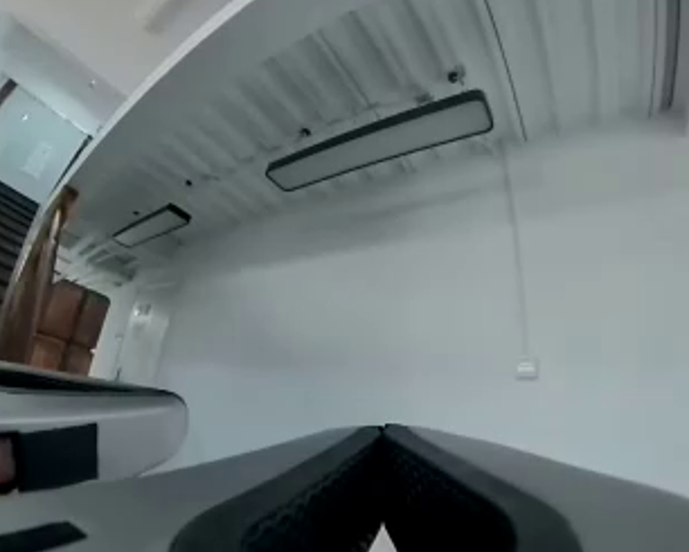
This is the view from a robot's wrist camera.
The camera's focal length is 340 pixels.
<question>Range to point (473,397)?</question>
<answer>around 1.38 m</answer>
<question>Which one is more distant from the lens: point (631,244) or point (365,46)?</question>
<answer>point (365,46)</answer>
<question>Could you check if point (406,61) is closer to the camera than 0.7 m?</question>
<answer>no</answer>
<question>Estimate how far from the lens point (183,309) is.</question>
<answer>around 3.04 m</answer>
<question>Relative to the camera, is point (248,363) nearer than point (235,19)?</question>
<answer>no</answer>
